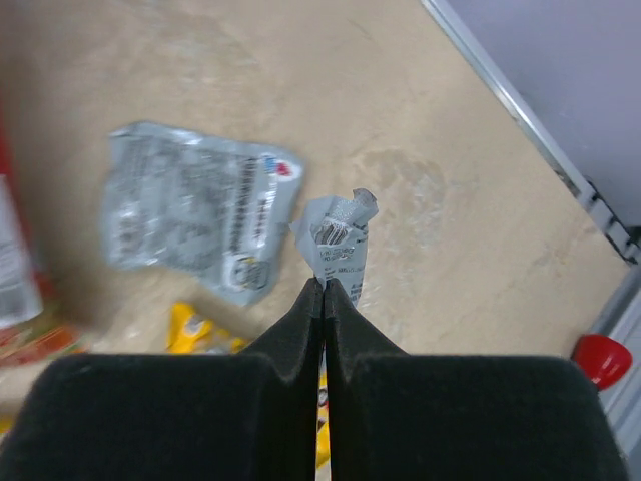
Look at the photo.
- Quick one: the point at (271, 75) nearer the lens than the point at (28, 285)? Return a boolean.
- false
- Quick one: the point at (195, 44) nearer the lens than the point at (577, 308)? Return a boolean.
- true
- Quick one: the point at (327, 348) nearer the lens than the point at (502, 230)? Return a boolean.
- true
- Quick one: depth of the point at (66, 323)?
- Roughly 6.9 inches.
